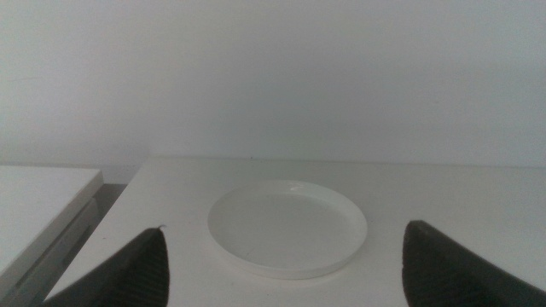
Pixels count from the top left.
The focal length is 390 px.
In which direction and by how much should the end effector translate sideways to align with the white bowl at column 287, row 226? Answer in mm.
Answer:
Something like 14 mm right.
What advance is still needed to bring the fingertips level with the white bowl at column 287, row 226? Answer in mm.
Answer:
317 mm more.
